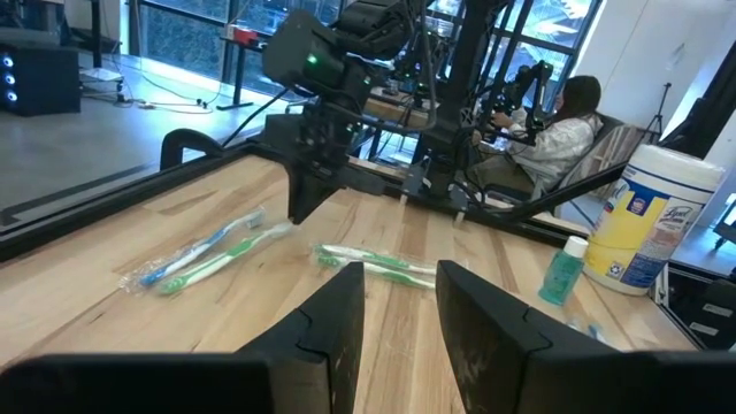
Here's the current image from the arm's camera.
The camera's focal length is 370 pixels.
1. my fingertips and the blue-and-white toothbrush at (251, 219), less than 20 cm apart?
no
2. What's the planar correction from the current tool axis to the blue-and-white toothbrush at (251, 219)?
Go 16.1 cm to the left and 11.4 cm down.
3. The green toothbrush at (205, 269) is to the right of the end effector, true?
no
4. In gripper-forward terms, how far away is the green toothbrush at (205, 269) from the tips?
I'd say 23.1 cm.
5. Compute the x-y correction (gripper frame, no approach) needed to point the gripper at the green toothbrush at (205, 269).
To line the gripper up with the green toothbrush at (205, 269) in its own frame, it should move 17.6 cm to the left and 12.6 cm down.
